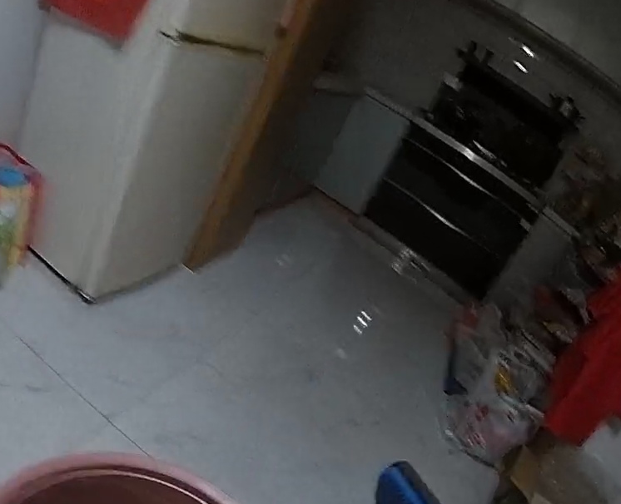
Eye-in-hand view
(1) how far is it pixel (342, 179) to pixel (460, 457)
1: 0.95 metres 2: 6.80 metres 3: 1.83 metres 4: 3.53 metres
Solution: 3
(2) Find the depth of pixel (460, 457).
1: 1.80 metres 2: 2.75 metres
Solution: 1
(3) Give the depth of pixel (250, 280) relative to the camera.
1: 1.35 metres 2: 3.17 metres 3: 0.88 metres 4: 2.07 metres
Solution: 4
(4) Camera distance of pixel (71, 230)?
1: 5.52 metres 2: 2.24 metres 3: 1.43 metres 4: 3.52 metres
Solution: 3
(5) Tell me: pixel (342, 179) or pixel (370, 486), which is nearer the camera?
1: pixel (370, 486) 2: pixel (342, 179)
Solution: 1
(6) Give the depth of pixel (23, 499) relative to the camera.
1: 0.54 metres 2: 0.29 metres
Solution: 2
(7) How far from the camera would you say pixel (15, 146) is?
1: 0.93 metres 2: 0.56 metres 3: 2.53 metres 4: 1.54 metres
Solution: 4
